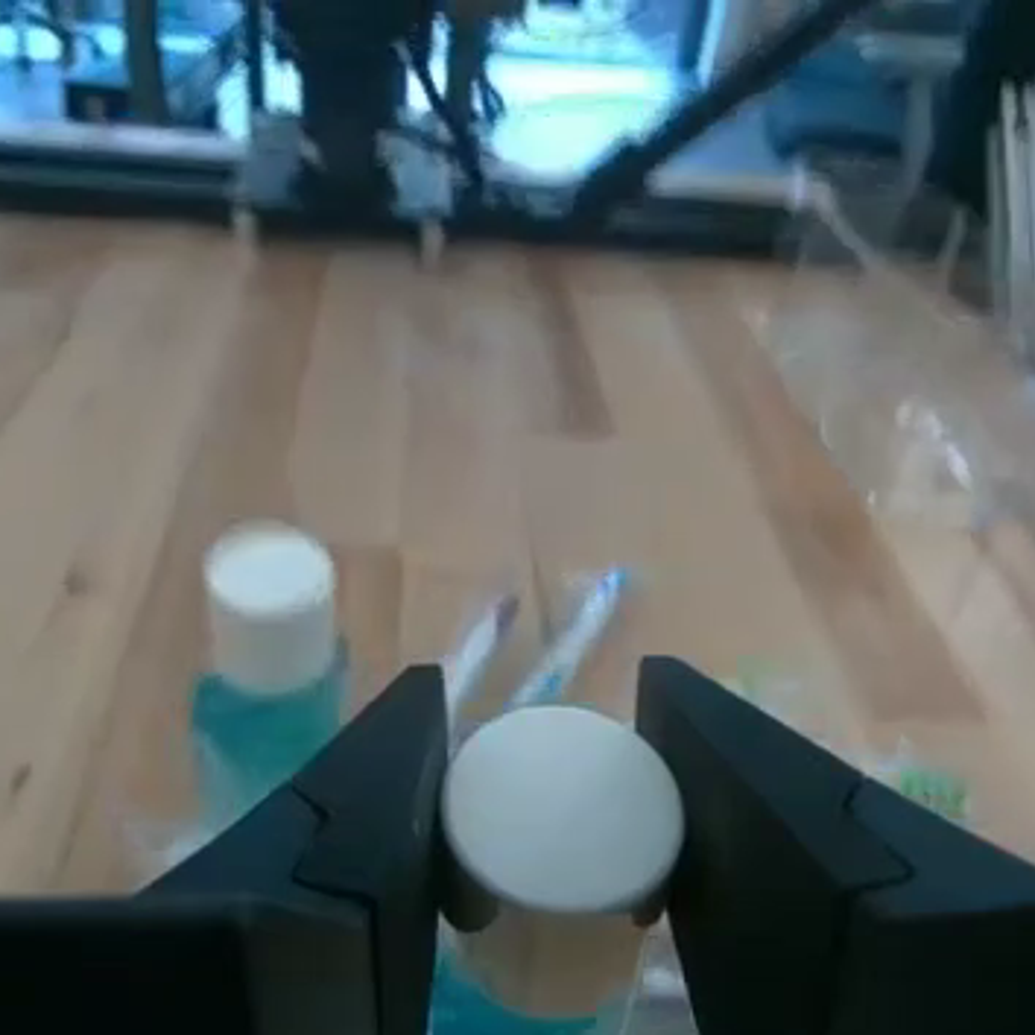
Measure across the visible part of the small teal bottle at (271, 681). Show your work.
Actual size ≈ 2.7 cm
Edges: (206, 675), (345, 689)
Apparent size = √((345 - 206)² + (689 - 675)²) = 140 px
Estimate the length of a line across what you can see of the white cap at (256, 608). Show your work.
Actual size ≈ 2.2 cm
Edges: (209, 608), (331, 608)
Apparent size = 331 - 209 = 122 px
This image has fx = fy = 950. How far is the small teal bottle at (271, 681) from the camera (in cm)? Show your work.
Depth = focal length × actual size / apparent size = 950 × 2.7 / 140 = 18.3 cm
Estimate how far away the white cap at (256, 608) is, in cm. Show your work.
Depth = focal length × actual size / apparent size = 950 × 2.2 / 122 = 17.1 cm
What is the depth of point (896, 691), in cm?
28.9
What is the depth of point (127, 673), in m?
0.269
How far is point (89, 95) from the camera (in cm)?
223.0
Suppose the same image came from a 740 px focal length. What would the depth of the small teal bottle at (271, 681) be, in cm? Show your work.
Depth = focal length × actual size / apparent size = 740 × 2.7 / 140 = 14.3 cm
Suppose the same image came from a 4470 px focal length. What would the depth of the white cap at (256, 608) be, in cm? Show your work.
Depth = focal length × actual size / apparent size = 4470 × 2.2 / 122 = 80.6 cm
